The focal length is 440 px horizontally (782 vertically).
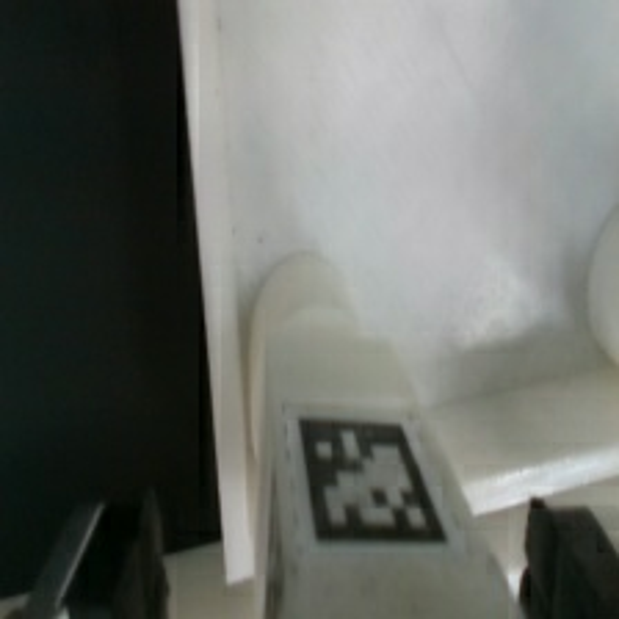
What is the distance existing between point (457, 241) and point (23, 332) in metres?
0.130

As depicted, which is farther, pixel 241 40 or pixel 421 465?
pixel 241 40

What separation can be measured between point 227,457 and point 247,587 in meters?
0.035

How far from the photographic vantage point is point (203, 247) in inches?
4.02

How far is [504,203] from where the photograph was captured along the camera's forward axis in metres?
0.140

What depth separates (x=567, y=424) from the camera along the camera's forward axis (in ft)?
0.470

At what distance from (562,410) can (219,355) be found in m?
0.115

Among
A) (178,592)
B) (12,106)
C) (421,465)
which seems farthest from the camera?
(178,592)

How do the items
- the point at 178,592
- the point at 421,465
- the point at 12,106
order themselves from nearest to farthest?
the point at 421,465
the point at 12,106
the point at 178,592

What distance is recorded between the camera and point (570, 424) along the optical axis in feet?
0.470

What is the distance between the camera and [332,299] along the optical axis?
5.23 inches

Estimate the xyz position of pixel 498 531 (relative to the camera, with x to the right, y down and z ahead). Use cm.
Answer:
(5.7, 3.9, 13.5)

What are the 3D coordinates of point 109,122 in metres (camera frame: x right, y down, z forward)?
(-0.055, -0.027, 0.117)

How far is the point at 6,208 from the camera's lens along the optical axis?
117 mm

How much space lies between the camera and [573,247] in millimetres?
148

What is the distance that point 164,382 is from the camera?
13.4 cm

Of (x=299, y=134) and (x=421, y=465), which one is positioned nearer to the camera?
(x=421, y=465)

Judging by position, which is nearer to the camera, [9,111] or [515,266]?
[9,111]

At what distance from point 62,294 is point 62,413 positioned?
0.021 meters

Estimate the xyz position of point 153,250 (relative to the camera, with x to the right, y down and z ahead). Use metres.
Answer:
(-0.046, -0.009, 0.126)

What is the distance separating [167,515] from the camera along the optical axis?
0.470ft

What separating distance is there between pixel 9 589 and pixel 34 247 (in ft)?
0.217

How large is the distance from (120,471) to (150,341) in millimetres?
27
